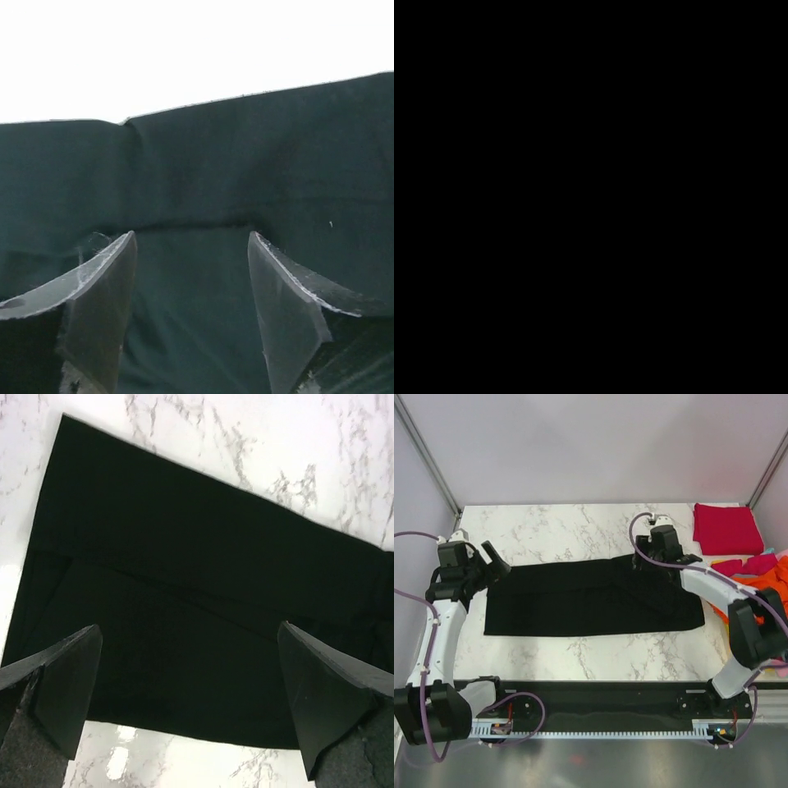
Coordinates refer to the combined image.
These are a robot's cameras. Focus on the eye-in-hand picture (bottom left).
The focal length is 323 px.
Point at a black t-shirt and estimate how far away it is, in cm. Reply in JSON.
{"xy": [212, 599], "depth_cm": 34.7}
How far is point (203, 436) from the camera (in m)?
0.34
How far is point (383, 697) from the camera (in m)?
0.07
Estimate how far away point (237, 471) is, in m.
0.35
